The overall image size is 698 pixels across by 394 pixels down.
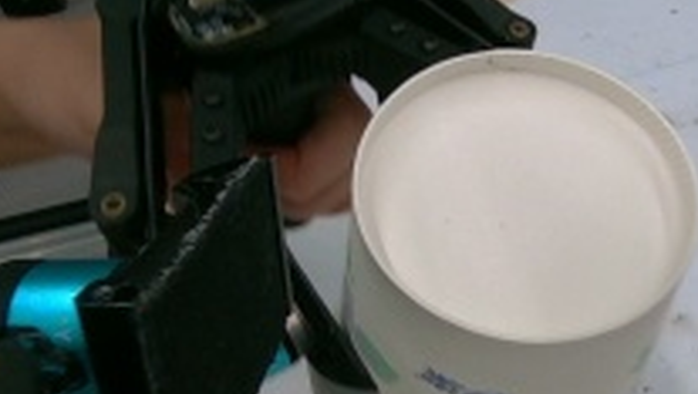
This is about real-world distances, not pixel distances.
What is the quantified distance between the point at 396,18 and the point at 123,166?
0.251 ft

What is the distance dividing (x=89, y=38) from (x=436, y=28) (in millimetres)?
142

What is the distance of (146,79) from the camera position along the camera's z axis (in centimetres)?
18.3

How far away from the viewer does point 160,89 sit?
7.55 inches

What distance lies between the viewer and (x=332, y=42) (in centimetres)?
20.2

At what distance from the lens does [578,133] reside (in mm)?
141

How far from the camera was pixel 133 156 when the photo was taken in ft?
0.555

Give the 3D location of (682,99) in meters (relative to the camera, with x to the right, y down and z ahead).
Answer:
(0.196, -0.058, 0.408)

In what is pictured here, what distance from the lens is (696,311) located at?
0.292m

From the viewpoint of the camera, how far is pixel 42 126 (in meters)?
0.306

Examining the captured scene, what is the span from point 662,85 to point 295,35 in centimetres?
30.5

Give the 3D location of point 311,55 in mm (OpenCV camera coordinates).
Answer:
(-9, -37, 202)

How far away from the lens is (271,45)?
19.4cm

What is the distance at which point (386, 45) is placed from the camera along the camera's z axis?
7.49 inches

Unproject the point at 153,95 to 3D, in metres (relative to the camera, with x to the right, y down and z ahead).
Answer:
(-0.044, -0.023, 0.184)
